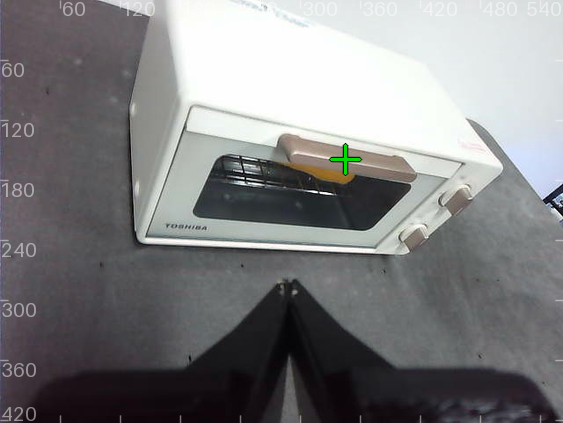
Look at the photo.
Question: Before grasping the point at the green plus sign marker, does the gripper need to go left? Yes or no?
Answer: No.

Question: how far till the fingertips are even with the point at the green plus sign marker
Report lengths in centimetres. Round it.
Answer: Around 21 centimetres.

